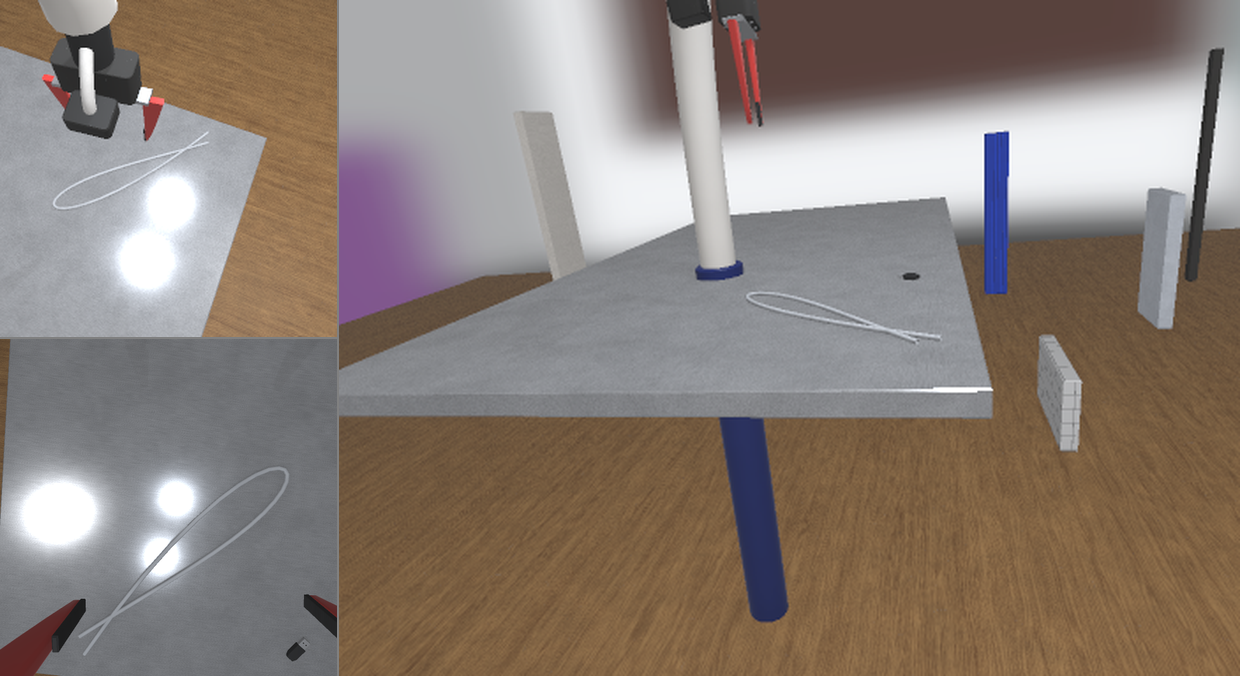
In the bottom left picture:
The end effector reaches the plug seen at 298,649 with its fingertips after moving 16.4 cm right, 17.9 cm down and 24.4 cm forward.
